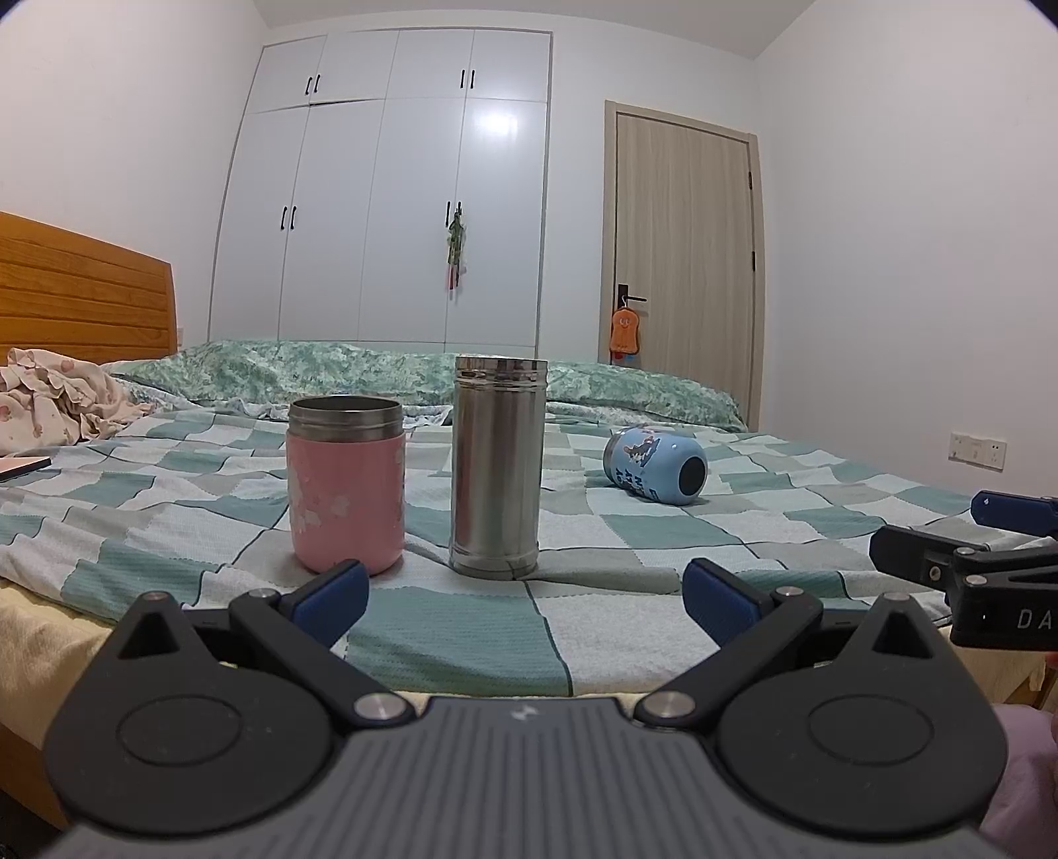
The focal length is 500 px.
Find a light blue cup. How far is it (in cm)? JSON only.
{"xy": [655, 465], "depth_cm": 54.0}
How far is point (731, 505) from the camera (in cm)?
52.8
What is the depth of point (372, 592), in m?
0.272
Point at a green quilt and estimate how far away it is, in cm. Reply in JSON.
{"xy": [398, 369], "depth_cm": 121.9}
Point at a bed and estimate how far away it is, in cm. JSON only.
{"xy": [760, 528], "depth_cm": 42.9}
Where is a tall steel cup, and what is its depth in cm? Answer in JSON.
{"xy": [498, 463], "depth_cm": 31.6}
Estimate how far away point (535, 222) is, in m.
2.237
